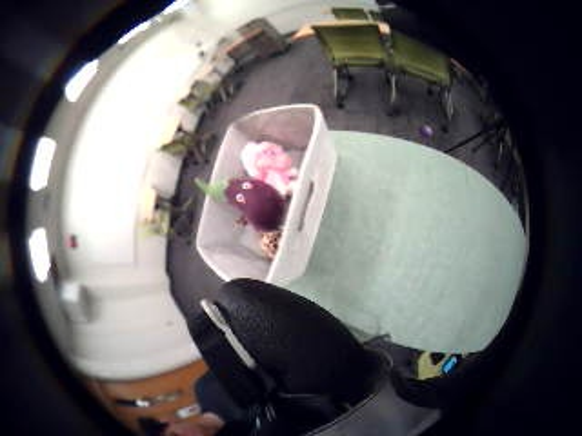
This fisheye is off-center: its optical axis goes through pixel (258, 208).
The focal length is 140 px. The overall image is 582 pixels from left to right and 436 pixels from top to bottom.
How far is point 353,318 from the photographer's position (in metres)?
0.223

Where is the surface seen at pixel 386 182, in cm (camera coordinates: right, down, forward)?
(28.1, -5.7, 23.8)

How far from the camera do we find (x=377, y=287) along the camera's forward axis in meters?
0.214

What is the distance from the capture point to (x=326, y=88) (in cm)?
104.1

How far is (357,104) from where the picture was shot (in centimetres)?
86.4

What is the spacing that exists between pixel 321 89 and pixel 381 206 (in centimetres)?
150.4

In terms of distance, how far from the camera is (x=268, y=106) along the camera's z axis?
1.407 meters

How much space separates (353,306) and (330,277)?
9.1 centimetres

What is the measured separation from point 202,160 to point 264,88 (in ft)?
4.283

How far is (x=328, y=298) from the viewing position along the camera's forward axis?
0.878 feet

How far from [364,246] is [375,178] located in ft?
0.496

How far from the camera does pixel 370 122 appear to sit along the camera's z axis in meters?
0.803

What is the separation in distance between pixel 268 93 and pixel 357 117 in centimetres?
114.5

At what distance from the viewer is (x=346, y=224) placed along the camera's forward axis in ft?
0.915

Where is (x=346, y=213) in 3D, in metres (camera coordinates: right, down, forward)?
(0.195, 0.011, 0.282)

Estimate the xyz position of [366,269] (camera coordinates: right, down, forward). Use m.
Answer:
(0.230, 0.131, 0.238)

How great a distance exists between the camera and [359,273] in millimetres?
245
